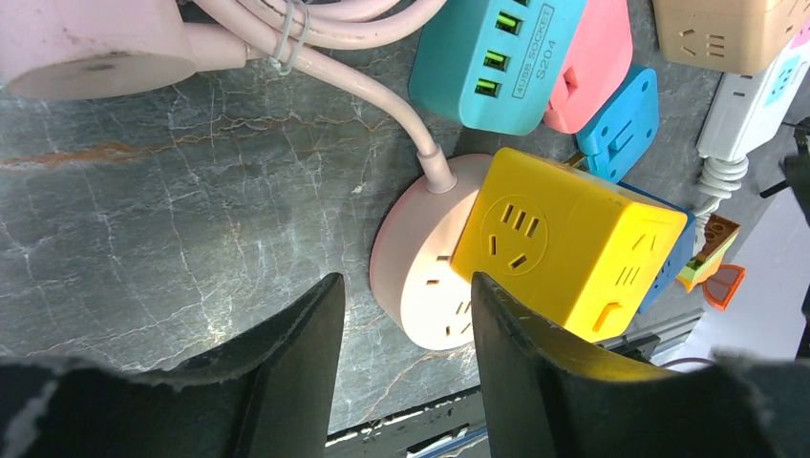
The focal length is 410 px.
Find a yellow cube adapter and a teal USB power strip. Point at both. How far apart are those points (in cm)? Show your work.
Yellow cube adapter: at (569, 238), depth ≈ 14.0 cm
Teal USB power strip: at (496, 42), depth ≈ 13.9 cm
Gap across the image ≈ 7.1 cm
Depth gap = 14.0 - 13.9 = 0.1 cm
Total distance = √(gap across the image² + depth gap²) = √(7.1² + 0.1²) = 7.1 cm
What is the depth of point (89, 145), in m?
0.114
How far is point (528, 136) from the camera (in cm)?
22.1
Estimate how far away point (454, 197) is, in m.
0.171
